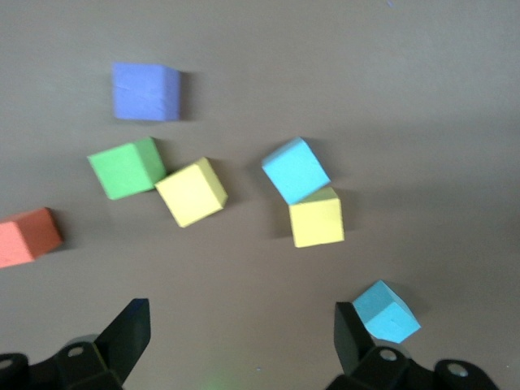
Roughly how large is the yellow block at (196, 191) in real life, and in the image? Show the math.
Physical size: about 7.6 cm
Endpoints: (168, 207), (218, 179)
Apparent size = sqrt((218 - 168)^2 + (207 - 179)^2) = 57 px
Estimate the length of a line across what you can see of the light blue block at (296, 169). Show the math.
Physical size: about 5.9 cm
Endpoints: (274, 185), (316, 157)
Apparent size = sqrt((316 - 274)^2 + (185 - 157)^2) = 50 px
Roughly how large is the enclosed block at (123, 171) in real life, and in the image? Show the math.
Physical size: about 8.2 cm
Endpoints: (99, 179), (161, 159)
Apparent size = sqrt((161 - 99)^2 + (179 - 159)^2) = 65 px
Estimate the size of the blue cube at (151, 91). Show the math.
Physical size: about 7.9 cm
Endpoints: (113, 90), (179, 93)
Apparent size = sqrt((179 - 113)^2 + (93 - 90)^2) = 66 px
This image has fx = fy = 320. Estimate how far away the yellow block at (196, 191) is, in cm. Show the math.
Depth = focal length * physical size / apparent size = 320 * 7.6 / 57 = 42.7 cm
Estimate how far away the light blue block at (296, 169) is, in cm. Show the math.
Depth = focal length * physical size / apparent size = 320 * 5.9 / 50 = 37.8 cm
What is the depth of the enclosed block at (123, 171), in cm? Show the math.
Depth = focal length * physical size / apparent size = 320 * 8.2 / 65 = 40.4 cm
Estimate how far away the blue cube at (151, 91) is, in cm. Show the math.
Depth = focal length * physical size / apparent size = 320 * 7.9 / 66 = 38.3 cm
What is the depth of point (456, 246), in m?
0.472
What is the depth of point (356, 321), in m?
0.130
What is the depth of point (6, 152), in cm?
43.9
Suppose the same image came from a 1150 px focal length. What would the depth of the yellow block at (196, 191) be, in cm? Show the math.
Depth = focal length * physical size / apparent size = 1150 * 7.6 / 57 = 153.3 cm
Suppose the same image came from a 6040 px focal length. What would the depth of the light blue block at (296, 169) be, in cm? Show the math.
Depth = focal length * physical size / apparent size = 6040 * 5.9 / 50 = 712.7 cm
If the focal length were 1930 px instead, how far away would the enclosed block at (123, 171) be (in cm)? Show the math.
Depth = focal length * physical size / apparent size = 1930 * 8.2 / 65 = 243.5 cm
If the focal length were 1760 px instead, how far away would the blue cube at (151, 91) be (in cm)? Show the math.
Depth = focal length * physical size / apparent size = 1760 * 7.9 / 66 = 210.7 cm
